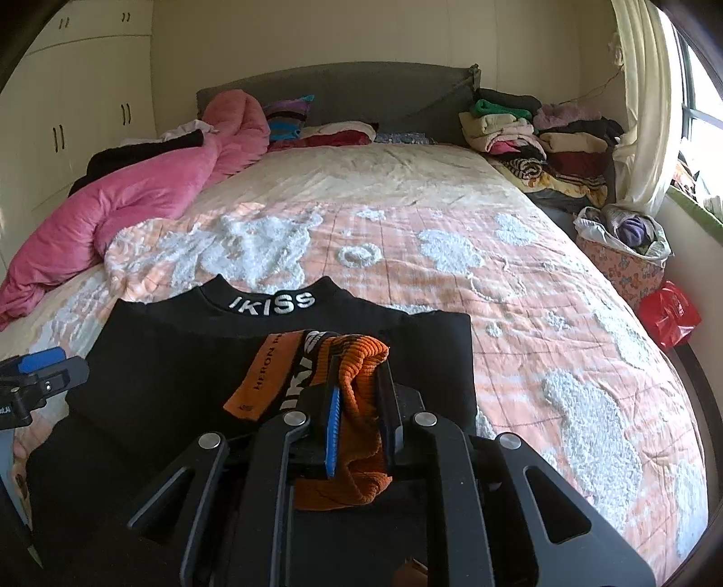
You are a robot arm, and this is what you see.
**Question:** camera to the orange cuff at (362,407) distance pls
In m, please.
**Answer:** That's 0.099 m.

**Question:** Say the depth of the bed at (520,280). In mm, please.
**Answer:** 330 mm.

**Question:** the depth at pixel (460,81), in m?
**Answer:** Pixel (460,81) sits about 1.368 m away.

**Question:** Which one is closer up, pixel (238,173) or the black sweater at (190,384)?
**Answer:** The black sweater at (190,384), it seems.

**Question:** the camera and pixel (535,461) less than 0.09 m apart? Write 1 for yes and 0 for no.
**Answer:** 1

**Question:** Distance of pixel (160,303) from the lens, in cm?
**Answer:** Maybe 27.5 cm.

